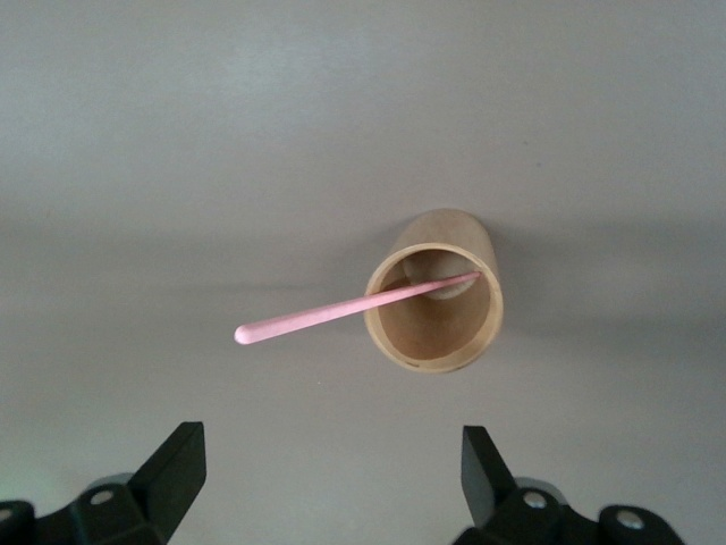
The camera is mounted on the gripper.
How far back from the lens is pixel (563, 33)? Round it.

The depth is 30 centimetres.

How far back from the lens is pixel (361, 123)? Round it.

The depth is 35 centimetres.

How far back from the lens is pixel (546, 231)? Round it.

The depth is 35 centimetres.

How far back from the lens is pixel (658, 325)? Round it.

The depth is 35 centimetres.

